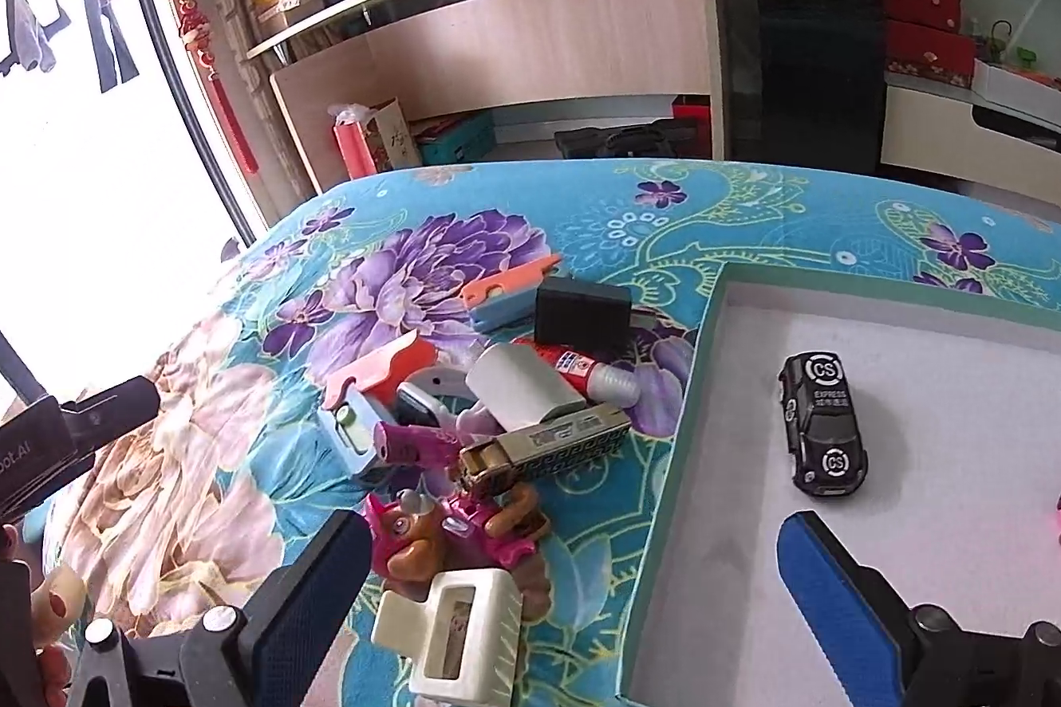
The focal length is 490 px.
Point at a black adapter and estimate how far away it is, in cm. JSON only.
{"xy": [582, 311], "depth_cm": 25.5}
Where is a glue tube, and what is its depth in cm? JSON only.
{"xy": [590, 375], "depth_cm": 24.6}
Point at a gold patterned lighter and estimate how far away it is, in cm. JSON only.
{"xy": [550, 446], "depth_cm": 19.9}
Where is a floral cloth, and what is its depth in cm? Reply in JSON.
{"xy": [654, 211], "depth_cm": 36.1}
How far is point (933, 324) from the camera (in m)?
0.232
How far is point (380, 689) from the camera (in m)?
0.160
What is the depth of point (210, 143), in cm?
113.8
